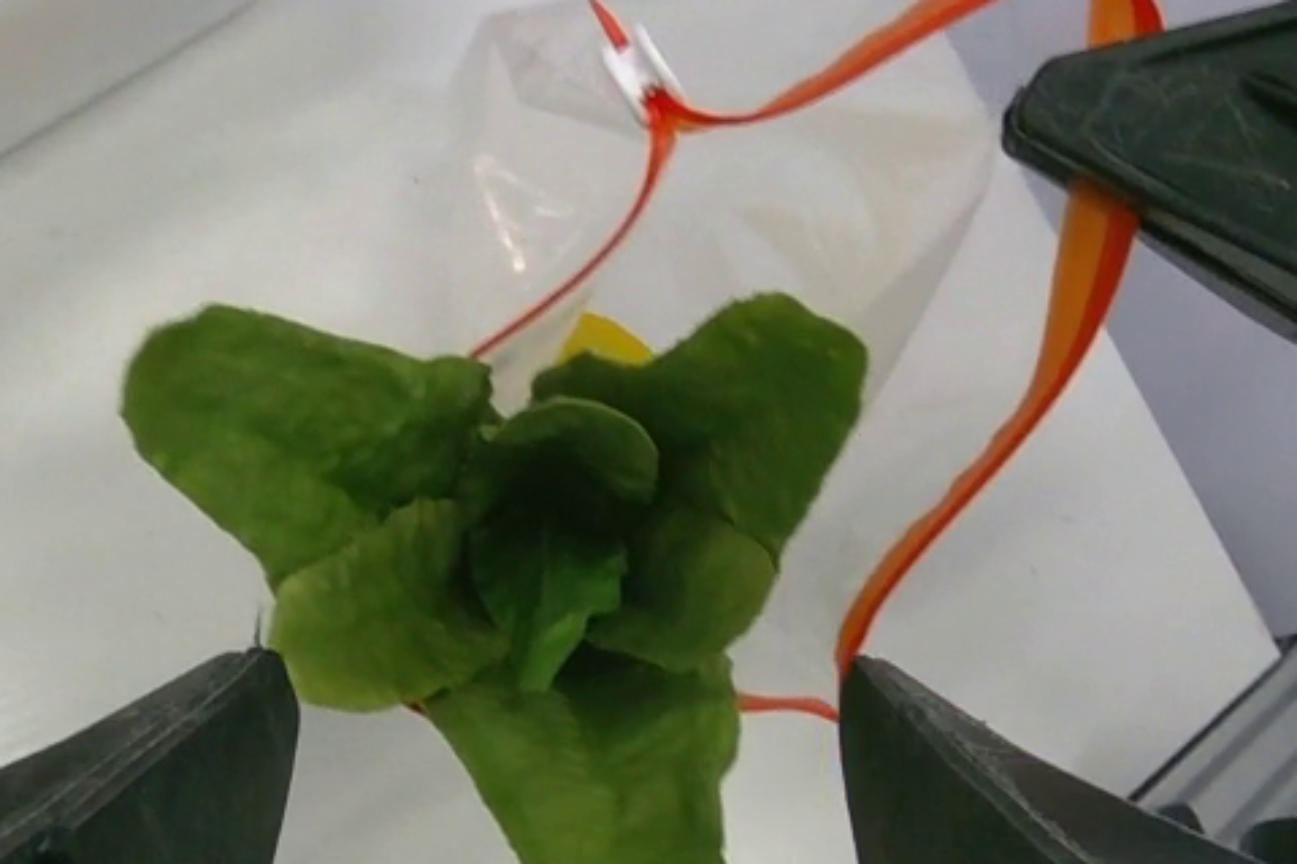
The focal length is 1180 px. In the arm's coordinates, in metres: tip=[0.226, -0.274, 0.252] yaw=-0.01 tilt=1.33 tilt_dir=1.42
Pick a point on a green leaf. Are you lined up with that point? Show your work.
Green leaf: at (602, 754)
Spot straight below the gripper: (513, 699)
Gap right in the image ≈ 0.012 m
Gap up in the image ≈ -0.007 m
Image right, in the arm's axes = (cos(yaw), sin(yaw)) = (cos(-0.01), sin(-0.01)) = (1.000, -0.010)
Image up, in the arm's axes = (-sin(yaw), cos(yaw)) = (0.010, 1.000)
Move = gap right * image right + gap up * image up = 0.012 * (1.000, -0.010) + (-0.007) * (0.010, 1.000) = (0.012, -0.007) m
New position = tip + move = (0.226, -0.274) + (0.012, -0.007) = (0.238, -0.281) m
Distance to move = sqrt(0.012^2 + (-0.007)^2) = 0.014 m
Lined up (within 0.02 m)? 0.014 < 0.02, so yes
